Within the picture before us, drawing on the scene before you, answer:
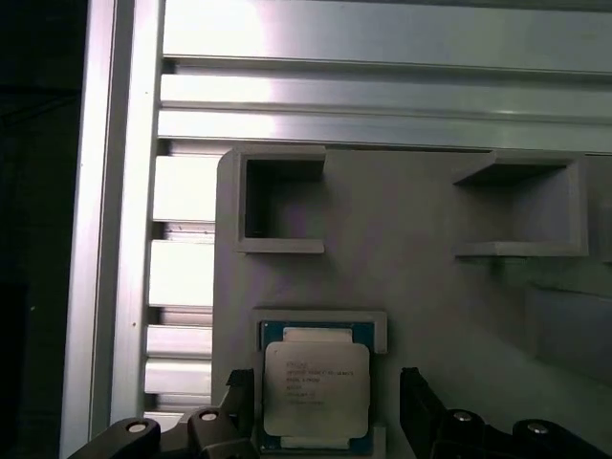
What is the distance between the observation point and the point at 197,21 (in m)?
0.183

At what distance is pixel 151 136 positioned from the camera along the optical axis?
181mm

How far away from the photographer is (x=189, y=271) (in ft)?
0.584

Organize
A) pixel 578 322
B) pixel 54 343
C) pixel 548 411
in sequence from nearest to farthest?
pixel 578 322, pixel 548 411, pixel 54 343

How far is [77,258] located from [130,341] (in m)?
0.046

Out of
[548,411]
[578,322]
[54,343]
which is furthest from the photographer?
[54,343]

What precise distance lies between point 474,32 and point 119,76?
0.574ft

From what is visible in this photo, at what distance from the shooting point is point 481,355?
0.170 m

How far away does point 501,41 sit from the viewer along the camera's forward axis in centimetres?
18.4

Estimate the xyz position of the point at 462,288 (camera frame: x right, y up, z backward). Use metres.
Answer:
(0.072, -0.025, -0.171)

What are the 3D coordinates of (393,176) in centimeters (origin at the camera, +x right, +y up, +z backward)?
(4.1, 2.6, -17.4)

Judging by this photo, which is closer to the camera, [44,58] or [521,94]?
[521,94]

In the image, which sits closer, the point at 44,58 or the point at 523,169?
the point at 523,169

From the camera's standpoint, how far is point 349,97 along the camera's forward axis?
0.183m

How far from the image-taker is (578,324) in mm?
141

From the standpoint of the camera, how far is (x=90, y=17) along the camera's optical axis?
0.183 metres

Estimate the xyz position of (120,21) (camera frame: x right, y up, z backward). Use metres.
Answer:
(-0.090, 0.104, -0.184)

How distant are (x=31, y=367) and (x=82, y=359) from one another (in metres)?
1.070

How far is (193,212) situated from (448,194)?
119mm

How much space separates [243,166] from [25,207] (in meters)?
1.157

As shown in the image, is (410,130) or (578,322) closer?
(578,322)

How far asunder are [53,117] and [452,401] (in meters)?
1.218

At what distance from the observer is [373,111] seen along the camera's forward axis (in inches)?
7.20
